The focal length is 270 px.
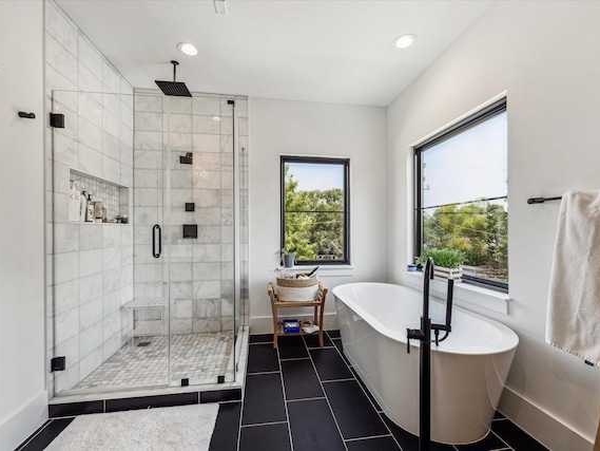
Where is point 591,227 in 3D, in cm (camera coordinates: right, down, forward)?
(132, 1, 124)

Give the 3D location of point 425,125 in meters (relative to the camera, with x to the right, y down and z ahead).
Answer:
(1.21, -0.97, 2.64)

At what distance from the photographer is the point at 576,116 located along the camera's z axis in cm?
140

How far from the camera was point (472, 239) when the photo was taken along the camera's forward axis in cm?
223

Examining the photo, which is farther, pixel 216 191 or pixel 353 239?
pixel 353 239

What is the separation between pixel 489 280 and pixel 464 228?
483 mm

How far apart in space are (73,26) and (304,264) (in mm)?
2896

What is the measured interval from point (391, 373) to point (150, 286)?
2.10 meters

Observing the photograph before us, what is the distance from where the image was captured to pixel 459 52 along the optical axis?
2.18m

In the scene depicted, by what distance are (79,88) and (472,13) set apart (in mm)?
2987

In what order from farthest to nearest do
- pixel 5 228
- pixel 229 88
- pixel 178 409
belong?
pixel 229 88 > pixel 178 409 > pixel 5 228

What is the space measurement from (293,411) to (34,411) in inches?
62.2

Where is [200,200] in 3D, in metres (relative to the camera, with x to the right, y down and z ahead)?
(-0.91, -0.23, 2.50)

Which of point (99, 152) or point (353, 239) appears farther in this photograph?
point (353, 239)

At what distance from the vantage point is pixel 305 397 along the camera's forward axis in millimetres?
1972

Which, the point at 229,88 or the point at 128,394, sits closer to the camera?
the point at 128,394

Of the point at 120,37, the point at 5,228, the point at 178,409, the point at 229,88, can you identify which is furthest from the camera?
the point at 229,88

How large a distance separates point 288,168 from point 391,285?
5.82 feet

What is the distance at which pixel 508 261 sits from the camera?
70.4 inches

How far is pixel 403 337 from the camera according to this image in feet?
5.34

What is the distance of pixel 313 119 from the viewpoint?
10.7 ft

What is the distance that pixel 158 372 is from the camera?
83.0 inches

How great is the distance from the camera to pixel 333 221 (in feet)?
11.1
